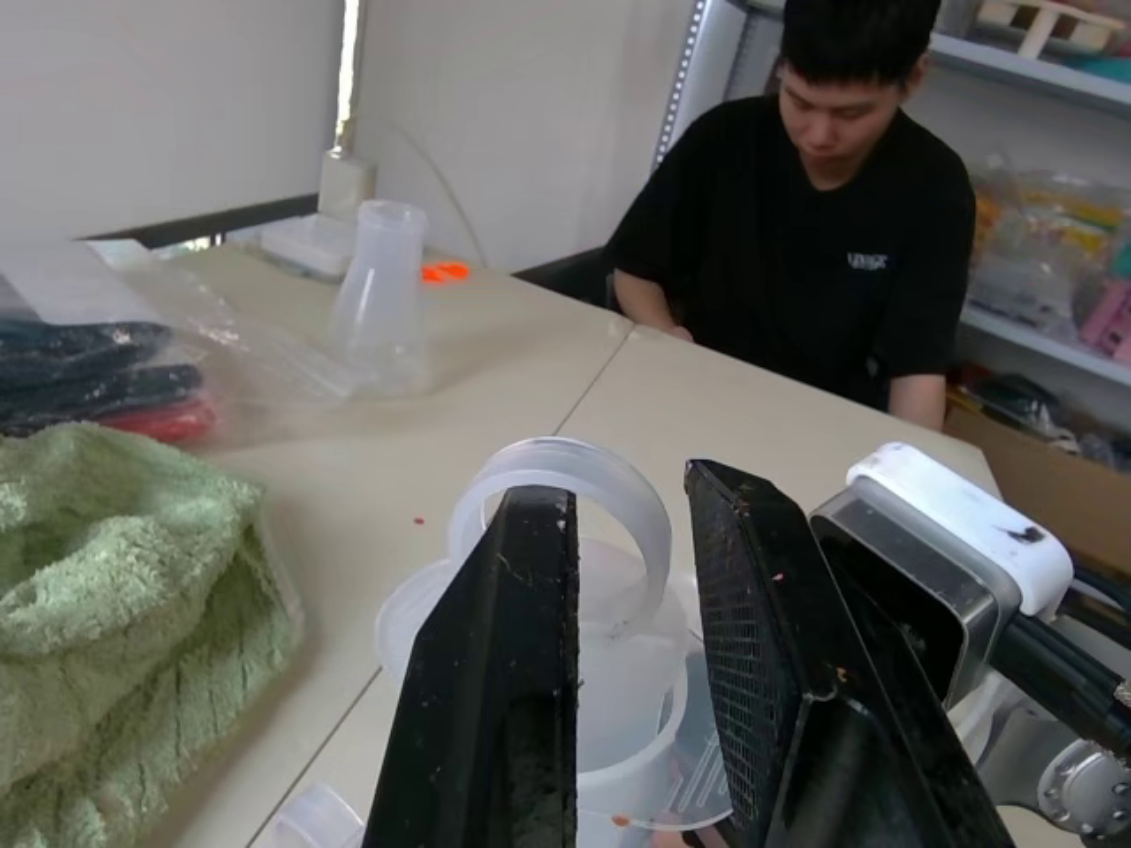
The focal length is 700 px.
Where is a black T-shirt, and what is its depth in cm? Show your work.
Location: (834, 290)
Endpoints: (654, 175), (966, 288)
Apparent size = sqrt((966 - 654)^2 + (288 - 175)^2) = 332 px
Physical size ≈ 47.4 cm
Distance = focal length * physical size / apparent size = 700 * 47.4 / 332 = 99.9 cm
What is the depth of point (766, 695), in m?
0.066
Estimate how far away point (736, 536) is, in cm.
7.9
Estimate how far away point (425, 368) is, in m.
0.559
